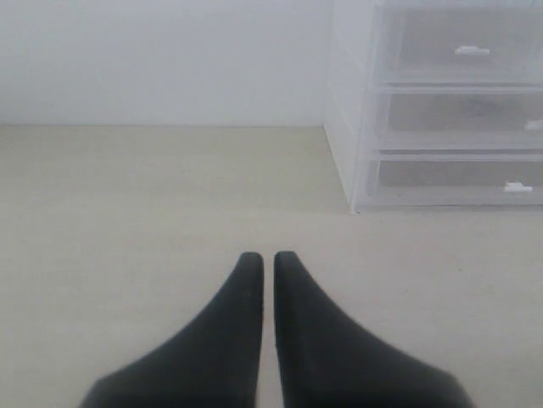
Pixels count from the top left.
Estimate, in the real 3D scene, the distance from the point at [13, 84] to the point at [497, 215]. about 70 cm
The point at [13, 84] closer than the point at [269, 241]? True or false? false
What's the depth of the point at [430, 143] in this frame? about 45 cm
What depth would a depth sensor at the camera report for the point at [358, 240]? about 44 cm
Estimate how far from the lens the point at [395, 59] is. about 40 cm
